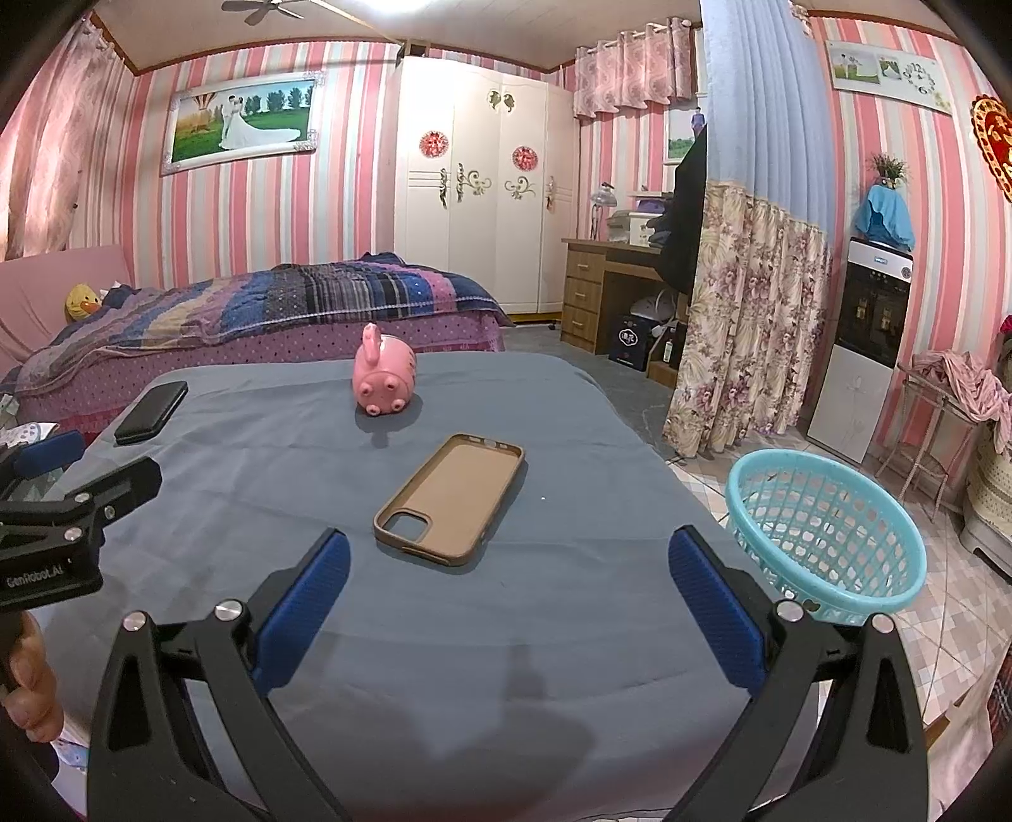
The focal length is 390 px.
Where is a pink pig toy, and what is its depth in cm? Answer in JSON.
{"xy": [384, 361], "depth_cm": 41.3}
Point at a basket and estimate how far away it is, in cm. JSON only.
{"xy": [823, 532], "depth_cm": 36.1}
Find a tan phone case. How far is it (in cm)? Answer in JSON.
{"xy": [458, 489], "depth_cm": 31.6}
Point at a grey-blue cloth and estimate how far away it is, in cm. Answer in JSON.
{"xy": [546, 680], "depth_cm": 17.1}
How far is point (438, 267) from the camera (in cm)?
269.7
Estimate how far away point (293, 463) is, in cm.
33.4
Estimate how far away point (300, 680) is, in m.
0.15
